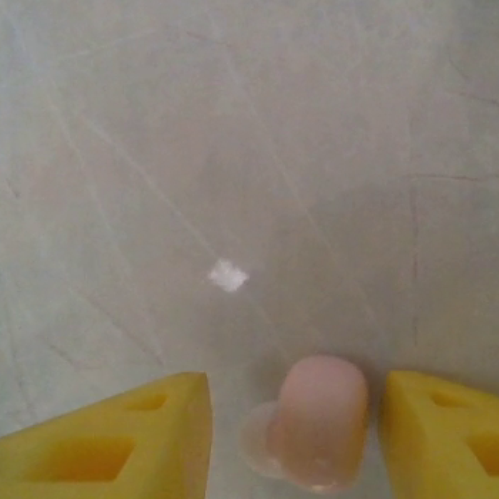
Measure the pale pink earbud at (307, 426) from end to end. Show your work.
Actual span ≈ 2.1 cm
Endpoints: (290, 480), (331, 357)
Span in pixels = sqrt((331 - 290)^2 + (480 - 357)^2) = 130 px
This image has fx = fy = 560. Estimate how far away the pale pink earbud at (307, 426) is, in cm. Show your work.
Depth = focal length * actual span / span in pixels = 560 * 2.1 / 130 = 9.0 cm
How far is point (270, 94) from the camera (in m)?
0.088
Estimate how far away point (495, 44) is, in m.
0.074
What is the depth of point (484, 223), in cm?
8.0
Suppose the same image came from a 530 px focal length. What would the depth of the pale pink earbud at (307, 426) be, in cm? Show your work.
Depth = focal length * actual span / span in pixels = 530 * 2.1 / 130 = 8.6 cm
